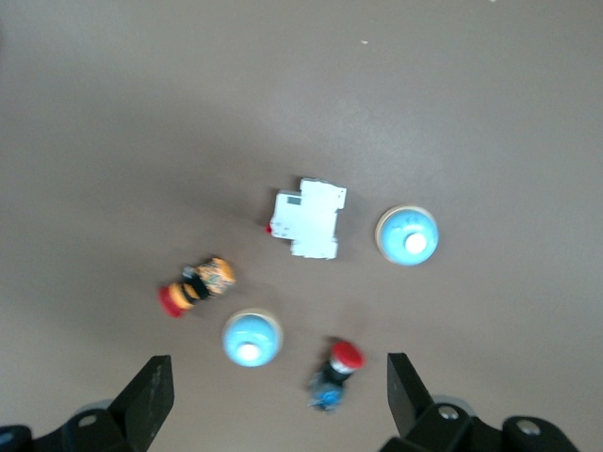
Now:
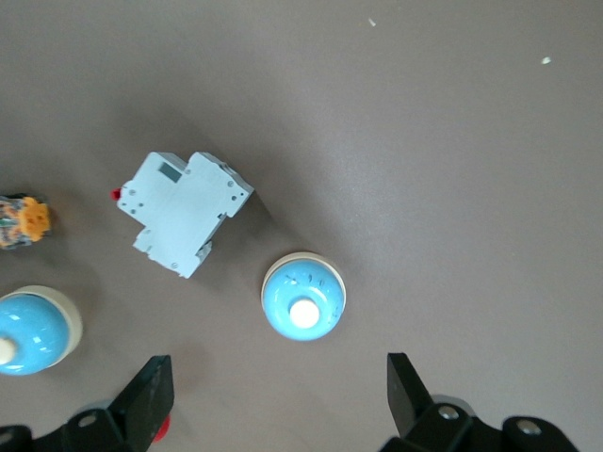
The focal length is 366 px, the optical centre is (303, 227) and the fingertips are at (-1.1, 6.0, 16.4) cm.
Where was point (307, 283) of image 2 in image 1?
[407, 225]
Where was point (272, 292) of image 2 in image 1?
[388, 242]
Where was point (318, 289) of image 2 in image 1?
[416, 224]
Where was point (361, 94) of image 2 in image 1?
[379, 90]
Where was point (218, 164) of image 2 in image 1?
[318, 181]
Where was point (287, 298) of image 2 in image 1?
[399, 240]
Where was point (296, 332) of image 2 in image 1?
[416, 258]
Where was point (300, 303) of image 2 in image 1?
[409, 238]
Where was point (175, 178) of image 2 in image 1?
[299, 202]
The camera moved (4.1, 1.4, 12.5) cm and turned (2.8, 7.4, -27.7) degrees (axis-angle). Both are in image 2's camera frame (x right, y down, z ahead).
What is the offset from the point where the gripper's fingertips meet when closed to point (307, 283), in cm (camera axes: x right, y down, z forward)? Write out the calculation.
Same point in image 1: (407, 225)
Lens distortion: small
With the camera's turn undone = (407, 225) rotated by (-2.8, -7.4, 27.7) degrees = (345, 279)
Shift in x = 345 - 307 = 38 px
Pixels from centre = 345 - 303 = 42 px
Depth = (focal length · move right - pixels from centre · move ahead) / shift = (366 · 4.1 - 42 · 12.5) / 38 = (1500.6 - 525) / 38 = 975.6 / 38 = 25.7 cm
Right of the camera = (x - centre x) · depth / focal length = (307 - 303) · 25.7 / 366 = 0.3 cm
Down from the camera = (y - centre y) · depth / focal length = (283 - 227) · 25.7 / 366 = 3.9 cm
From the fingertips = (right, down, depth) - fingertips = (0.3, 3.9, 25.7) - (-1.1, 6.0, 16.4) = (1.4, -2.1, 9.3) cm
Between the fingers? no
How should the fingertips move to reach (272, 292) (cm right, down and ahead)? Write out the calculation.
Same point in image 1: (388, 242)
Lens distortion: small
With the camera's turn undone = (388, 242) rotated by (-2.8, -7.4, 27.7) degrees = (321, 285)
Shift in x = 321 - 272 = 49 px
Pixels from centre = 321 - 303 = 18 px
Depth = (focal length · move right - pixels from centre · move ahead) / shift = (366 · 4.1 - 18 · 12.5) / 49 = (1500.6 - 225) / 49 = 1275.6 / 49 = 26.0 cm
Right of the camera = (x - centre x) · depth / focal length = (272 - 303) · 26.0 / 366 = -2.2 cm
Down from the camera = (y - centre y) · depth / focal length = (292 - 227) · 26.0 / 366 = 4.6 cm
From the fingertips = (right, down, depth) - fingertips = (-2.2, 4.6, 26.0) - (-1.1, 6.0, 16.4) = (-1.1, -1.4, 9.6) cm
Between the fingers? no
